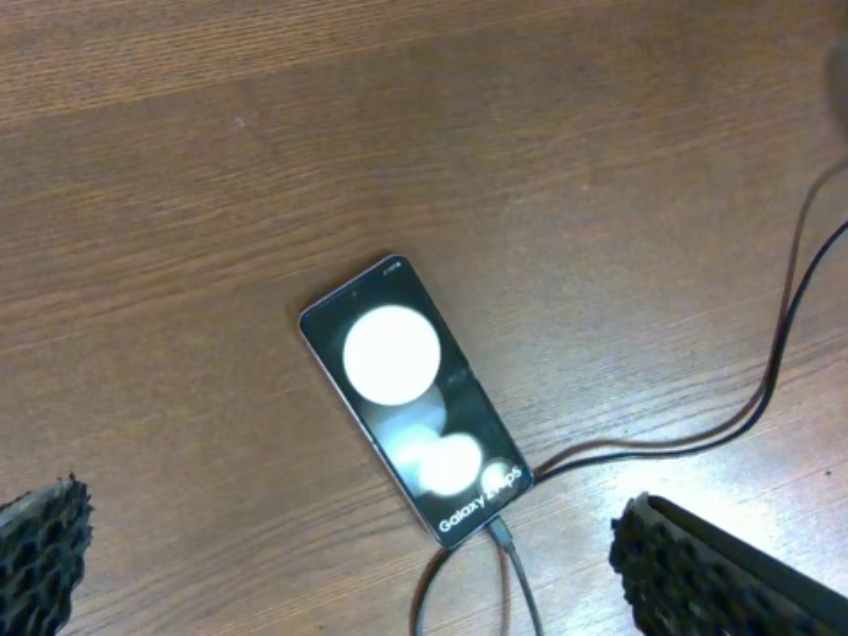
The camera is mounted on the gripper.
Input: The phone width?
A: 1.3 inches
B: 11.8 inches
C: 5.7 inches
D: 2.7 inches
Output: D
Input: Let me know the length of the phone.
A: 3.0 inches
B: 0.7 inches
C: 1.4 inches
D: 6.4 inches
Output: D
